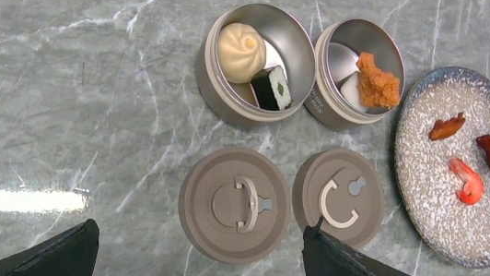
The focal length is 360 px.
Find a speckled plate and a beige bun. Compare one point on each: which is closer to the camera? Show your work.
Speckled plate: pixel (469, 235), depth ~ 48.2 cm
Beige bun: pixel (242, 46), depth ~ 34.5 cm
Compare the depths: 34.5 < 48.2
Closer to the camera: beige bun
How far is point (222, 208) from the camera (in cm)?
35.3
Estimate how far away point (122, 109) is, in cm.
34.2
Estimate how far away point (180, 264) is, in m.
0.348
